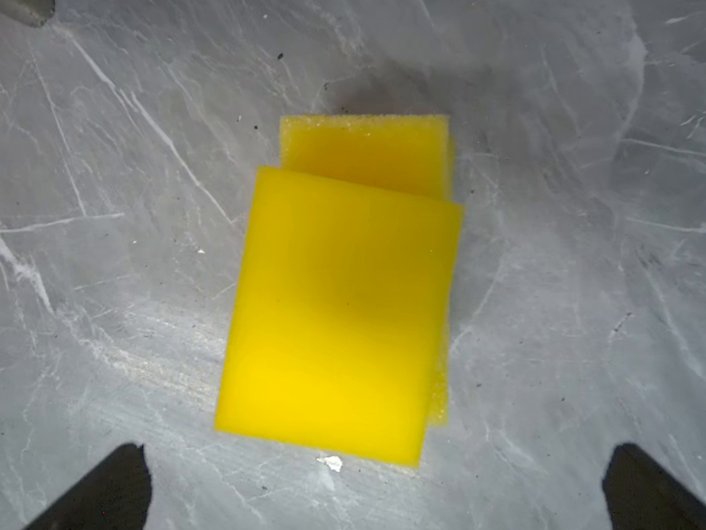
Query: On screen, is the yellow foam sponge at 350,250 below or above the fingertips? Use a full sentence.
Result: The yellow foam sponge at 350,250 appears above the fingertips in the photo.
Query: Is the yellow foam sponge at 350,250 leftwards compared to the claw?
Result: yes
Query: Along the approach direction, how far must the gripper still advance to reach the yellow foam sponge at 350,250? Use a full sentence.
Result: The approach-axis offset between the TCP and the yellow foam sponge at 350,250 is 2.9 in.
